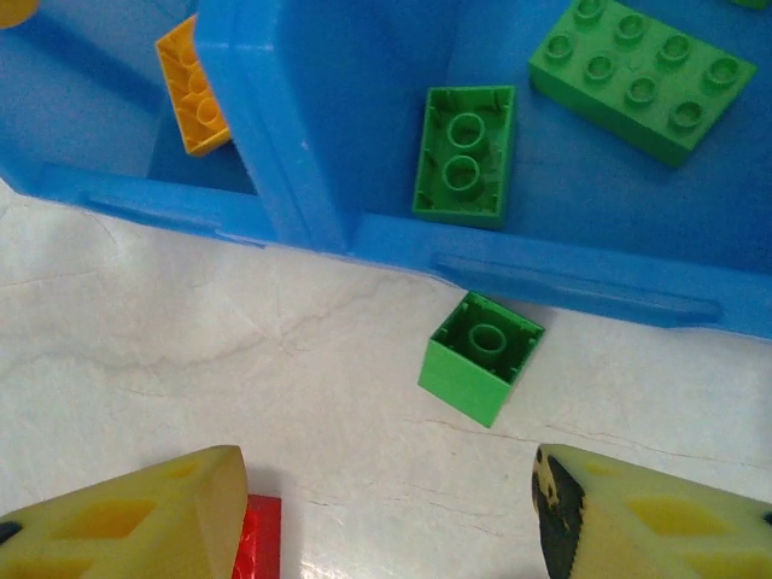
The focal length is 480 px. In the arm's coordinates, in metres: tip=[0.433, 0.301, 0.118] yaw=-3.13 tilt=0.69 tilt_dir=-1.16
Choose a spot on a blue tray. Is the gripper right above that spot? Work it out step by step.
Blue tray: at (579, 284)
Spot straight below the gripper: (466, 418)
Gap right in the image: about 0.040 m
Gap up in the image: about 0.042 m
Image right, in the arm's axes = (cos(yaw), sin(yaw)) = (cos(-3.13), sin(-3.13)) = (-1.000, -0.012)
Image up, in the arm's axes = (-sin(yaw), cos(yaw)) = (0.012, -1.000)
Move = gap right * image right + gap up * image up = 0.040 * (-1.000, -0.012) + 0.042 * (0.012, -1.000) = (-0.039, -0.042) m
New position = tip + move = (0.433, 0.301) + (-0.039, -0.042) = (0.394, 0.259) m
Distance to move = sqrt((-0.039)^2 + (-0.042)^2) = 0.057 m
Lined up (within 0.02 m)? 0.057 >= 0.02, so no
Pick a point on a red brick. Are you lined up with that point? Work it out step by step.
Red brick: at (256, 537)
Spot straight below the gripper: (466, 418)
Gap right in the image: about -0.085 m
Gap up in the image: about -0.048 m
Image right, in the arm's axes = (cos(yaw), sin(yaw)) = (cos(-3.13), sin(-3.13)) = (-1.000, -0.012)
Image up, in the arm's axes = (-sin(yaw), cos(yaw)) = (0.012, -1.000)
Move = gap right * image right + gap up * image up = -0.085 * (-1.000, -0.012) + (-0.048) * (0.012, -1.000) = (0.084, 0.049) m
New position = tip + move = (0.433, 0.301) + (0.084, 0.049) = (0.517, 0.350) m
Distance to move = sqrt(0.084^2 + 0.049^2) = 0.097 m
Lined up (within 0.02 m)? 0.097 >= 0.02, so no
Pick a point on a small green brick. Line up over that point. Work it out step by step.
Small green brick: at (480, 356)
Spot straight below the gripper: (466, 418)
Gap right in the image: about 0.009 m
Gap up in the image: about 0.023 m
Image right, in the arm's axes = (cos(yaw), sin(yaw)) = (cos(-3.13), sin(-3.13)) = (-1.000, -0.012)
Image up, in the arm's axes = (-sin(yaw), cos(yaw)) = (0.012, -1.000)
Move = gap right * image right + gap up * image up = 0.009 * (-1.000, -0.012) + 0.023 * (0.012, -1.000) = (-0.009, -0.023) m
New position = tip + move = (0.433, 0.301) + (-0.009, -0.023) = (0.424, 0.278) m
Distance to move = sqrt((-0.009)^2 + (-0.023)^2) = 0.025 m
Lined up before the move (within 0.02 m)? 0.025 >= 0.02, so no
